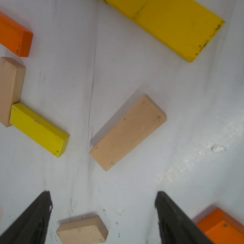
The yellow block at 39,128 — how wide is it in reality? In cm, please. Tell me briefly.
3.3 cm or so.
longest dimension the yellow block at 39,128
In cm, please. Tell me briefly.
Somewhere around 9.3 cm.
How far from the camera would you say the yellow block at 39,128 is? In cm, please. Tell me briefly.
It's 19.4 cm away.
